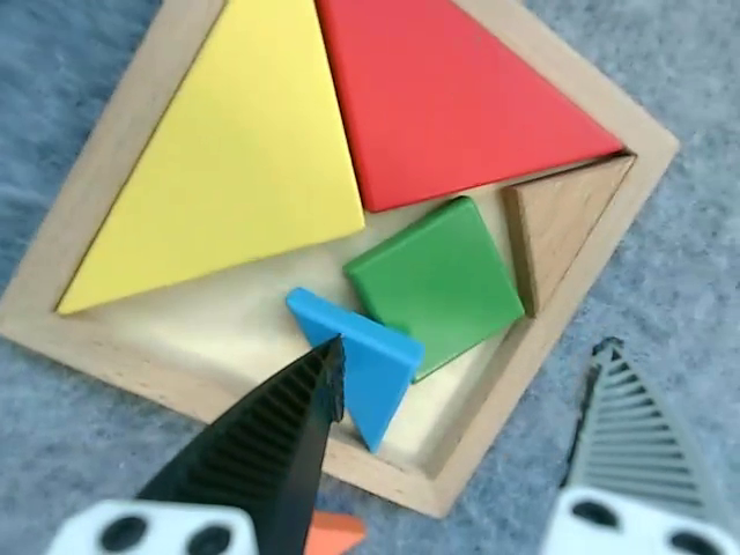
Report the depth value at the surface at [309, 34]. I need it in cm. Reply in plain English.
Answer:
From where the picture was taken, the surface at [309, 34] is about 11.1cm away.
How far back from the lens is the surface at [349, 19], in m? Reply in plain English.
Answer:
The camera sees the surface at [349, 19] at a depth of 0.112m.
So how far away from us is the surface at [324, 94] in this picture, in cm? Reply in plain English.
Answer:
The depth of the surface at [324, 94] is 11.4cm.
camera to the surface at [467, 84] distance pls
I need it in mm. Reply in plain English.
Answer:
Relative to the camera, the surface at [467, 84] sits at a depth of 121mm.
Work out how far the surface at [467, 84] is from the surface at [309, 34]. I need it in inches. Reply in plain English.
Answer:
distance from the surface at [467, 84] to the surface at [309, 34] is roughly 1.5in
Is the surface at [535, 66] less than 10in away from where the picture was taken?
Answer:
Yes
